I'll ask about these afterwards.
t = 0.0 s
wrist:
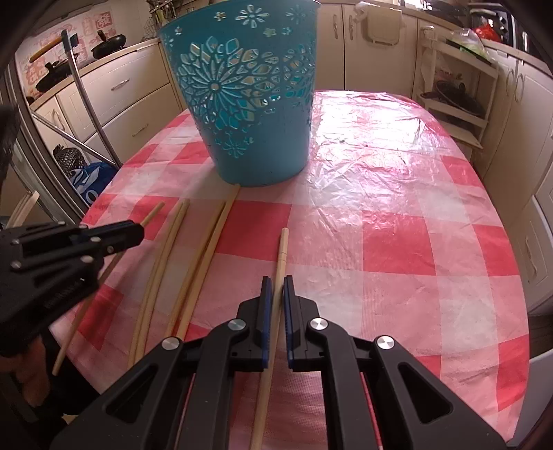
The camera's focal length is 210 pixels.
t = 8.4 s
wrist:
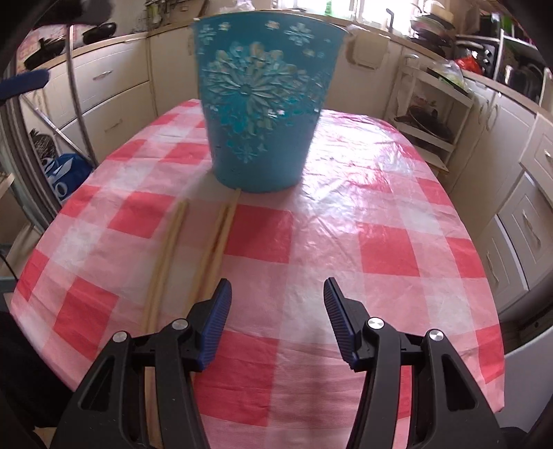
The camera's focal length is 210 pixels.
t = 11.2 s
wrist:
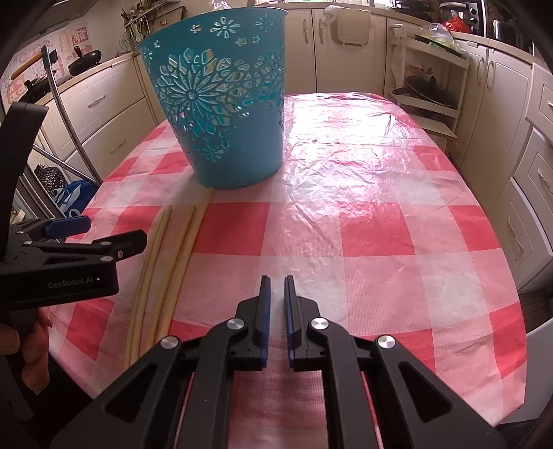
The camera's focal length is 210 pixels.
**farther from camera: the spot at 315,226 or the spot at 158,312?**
the spot at 315,226

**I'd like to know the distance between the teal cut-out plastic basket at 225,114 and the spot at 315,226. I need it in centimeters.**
10.9 centimetres

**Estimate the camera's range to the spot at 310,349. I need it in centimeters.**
7.0 centimetres

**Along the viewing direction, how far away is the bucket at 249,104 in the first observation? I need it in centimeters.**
12.6 centimetres

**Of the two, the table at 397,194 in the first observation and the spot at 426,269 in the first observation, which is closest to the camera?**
the spot at 426,269 in the first observation

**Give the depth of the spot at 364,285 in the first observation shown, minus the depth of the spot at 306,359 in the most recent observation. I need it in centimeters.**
5.8 centimetres

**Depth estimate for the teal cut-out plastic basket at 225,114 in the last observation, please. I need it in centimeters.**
13.7 centimetres

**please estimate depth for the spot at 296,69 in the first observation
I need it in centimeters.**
11.5 centimetres

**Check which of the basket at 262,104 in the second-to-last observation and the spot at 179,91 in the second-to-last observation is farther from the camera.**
the spot at 179,91 in the second-to-last observation

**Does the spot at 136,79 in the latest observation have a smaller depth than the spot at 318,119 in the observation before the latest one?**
no

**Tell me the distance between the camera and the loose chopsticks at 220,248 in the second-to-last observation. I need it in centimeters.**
15.5 centimetres

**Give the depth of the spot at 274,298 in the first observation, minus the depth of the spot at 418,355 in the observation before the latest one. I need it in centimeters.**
6.1 centimetres

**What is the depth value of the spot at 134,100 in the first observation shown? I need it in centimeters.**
85.5 centimetres

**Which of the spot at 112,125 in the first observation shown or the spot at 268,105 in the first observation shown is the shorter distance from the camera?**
the spot at 268,105 in the first observation shown

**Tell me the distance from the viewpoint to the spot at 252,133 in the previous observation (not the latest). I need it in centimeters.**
15.2 centimetres

